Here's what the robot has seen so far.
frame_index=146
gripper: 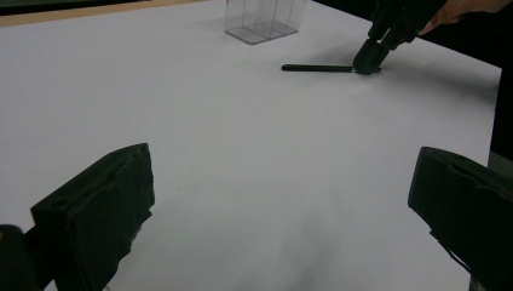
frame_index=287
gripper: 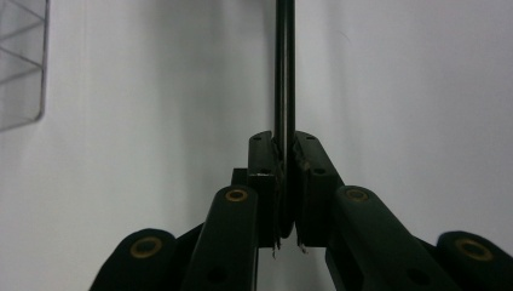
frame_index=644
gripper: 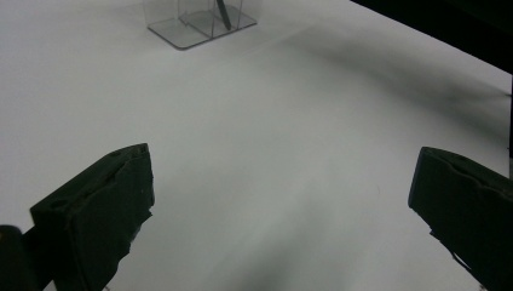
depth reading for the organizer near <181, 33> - 28 cm
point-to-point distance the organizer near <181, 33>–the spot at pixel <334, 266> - 26 cm
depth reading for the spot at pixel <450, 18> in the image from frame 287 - 13 cm
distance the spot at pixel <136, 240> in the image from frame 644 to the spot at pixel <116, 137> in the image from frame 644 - 8 cm
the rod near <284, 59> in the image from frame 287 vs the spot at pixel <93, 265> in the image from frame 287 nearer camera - the rod near <284, 59> in the image from frame 287
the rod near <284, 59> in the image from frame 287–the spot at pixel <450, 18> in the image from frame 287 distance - 10 cm
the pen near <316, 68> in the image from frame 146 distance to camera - 35 cm
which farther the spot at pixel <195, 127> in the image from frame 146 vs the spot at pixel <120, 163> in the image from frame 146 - the spot at pixel <195, 127> in the image from frame 146
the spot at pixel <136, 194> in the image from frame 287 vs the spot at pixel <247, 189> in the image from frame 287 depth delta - 9 cm
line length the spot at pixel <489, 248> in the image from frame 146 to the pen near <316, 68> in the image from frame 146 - 31 cm
